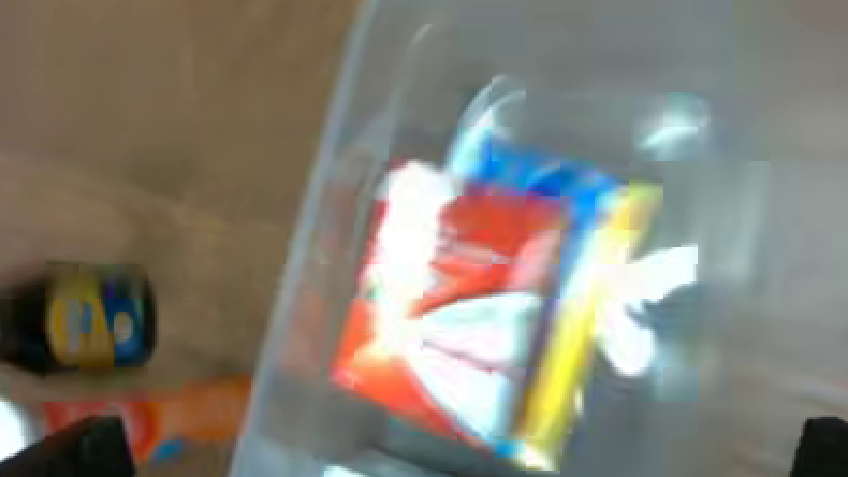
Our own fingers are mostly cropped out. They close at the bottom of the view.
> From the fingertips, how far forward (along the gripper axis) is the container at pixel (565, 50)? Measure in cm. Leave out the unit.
25.1
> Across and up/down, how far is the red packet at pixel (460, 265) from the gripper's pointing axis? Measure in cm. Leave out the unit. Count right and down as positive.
0.2, 5.9
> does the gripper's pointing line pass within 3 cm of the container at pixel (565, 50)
no
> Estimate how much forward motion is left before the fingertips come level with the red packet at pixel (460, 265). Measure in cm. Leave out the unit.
15.6
